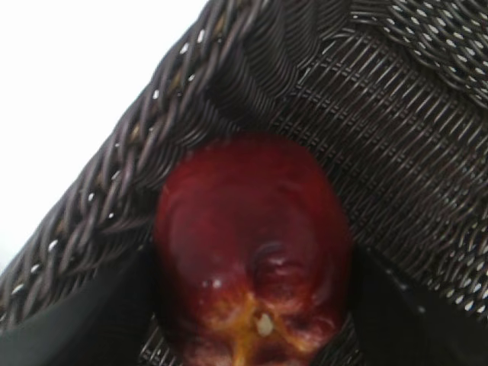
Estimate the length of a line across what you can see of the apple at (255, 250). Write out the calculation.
Real size ≈ 5.6 cm
Edges: (156, 250), (351, 250)
Size in the image = 351 - 156 = 195 px
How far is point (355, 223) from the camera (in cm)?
21.3
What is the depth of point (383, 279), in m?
0.094
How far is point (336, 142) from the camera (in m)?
0.210
